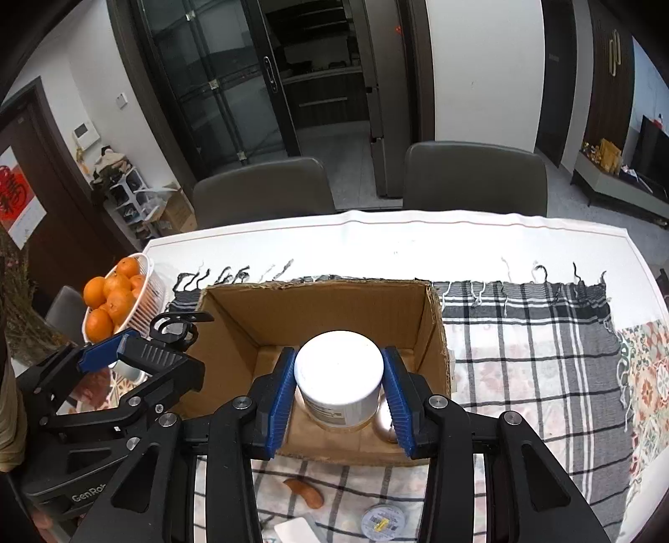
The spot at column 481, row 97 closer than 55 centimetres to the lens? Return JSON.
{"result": false}
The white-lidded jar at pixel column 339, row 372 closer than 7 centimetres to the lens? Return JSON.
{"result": false}
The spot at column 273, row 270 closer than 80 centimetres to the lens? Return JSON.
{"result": true}
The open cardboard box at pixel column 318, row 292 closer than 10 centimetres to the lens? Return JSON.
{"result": false}
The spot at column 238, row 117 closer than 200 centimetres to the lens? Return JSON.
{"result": true}
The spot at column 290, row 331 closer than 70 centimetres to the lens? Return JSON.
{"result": true}
